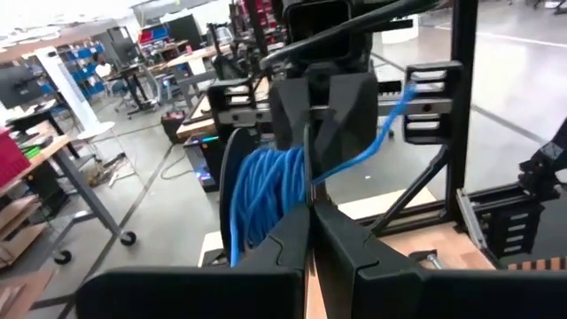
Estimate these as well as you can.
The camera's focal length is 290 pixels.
Tell me the distance between the spot at (135,262) and the spot at (403,288).
A) 2.45 m
B) 3.65 m
A)
What's the camera depth reading for the spot at (390,111)?
A) 0.20 m
B) 0.89 m
C) 0.10 m
D) 0.43 m
A)
How much distance separates the camera from the spot at (375,16)?
A) 0.26 m
B) 0.18 m
B)
For this image, is the camera closer to the spot at (506,152) or not, when compared with the spot at (19,281)?
A) Yes
B) No
B)
Is the spot at (135,262) further back in the scene than the spot at (526,132)?
A) No
B) Yes
A)
How far do you reckon the spot at (19,281) is from the spot at (526,132)?
A) 2.07 m
B) 3.81 m
B)
